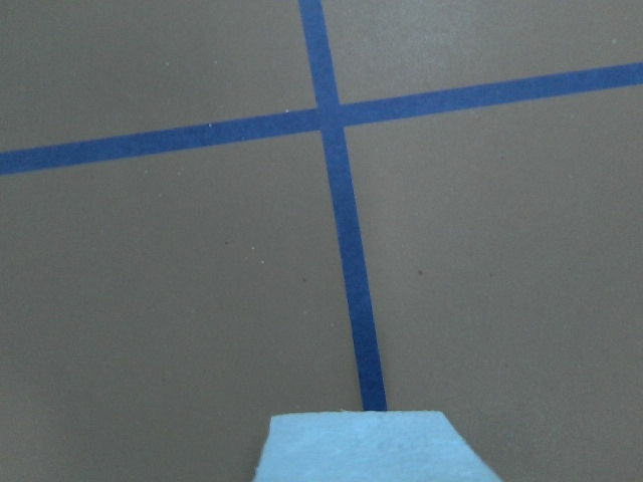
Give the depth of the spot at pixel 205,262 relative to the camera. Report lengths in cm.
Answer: Looks like 19 cm.
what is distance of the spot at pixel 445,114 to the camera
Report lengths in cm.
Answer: About 20 cm from the camera.
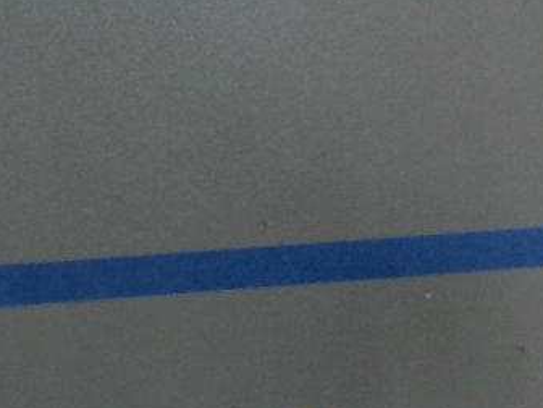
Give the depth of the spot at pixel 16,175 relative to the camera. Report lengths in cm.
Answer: Looks like 17 cm.
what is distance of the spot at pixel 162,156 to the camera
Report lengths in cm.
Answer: About 17 cm from the camera.
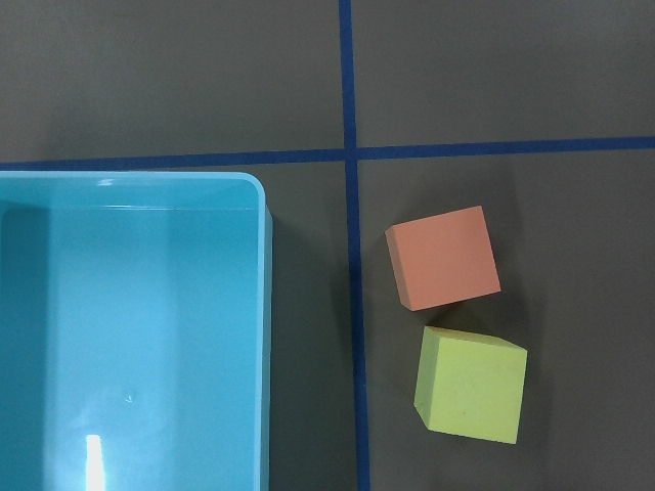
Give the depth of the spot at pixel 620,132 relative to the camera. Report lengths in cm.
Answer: Looks like 38 cm.
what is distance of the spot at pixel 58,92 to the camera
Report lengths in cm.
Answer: About 39 cm from the camera.
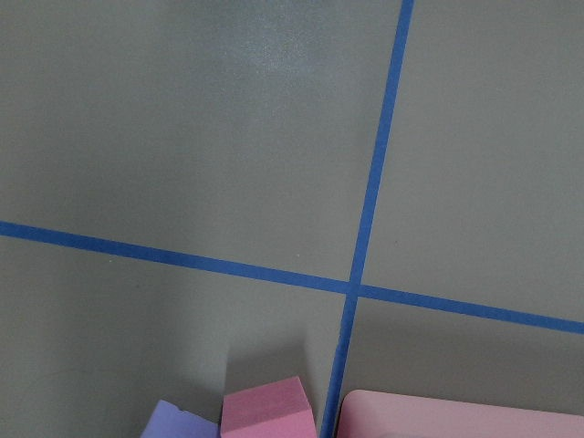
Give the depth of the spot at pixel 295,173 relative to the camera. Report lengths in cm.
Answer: Looks like 33 cm.
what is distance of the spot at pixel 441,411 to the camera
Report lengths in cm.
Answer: About 31 cm from the camera.
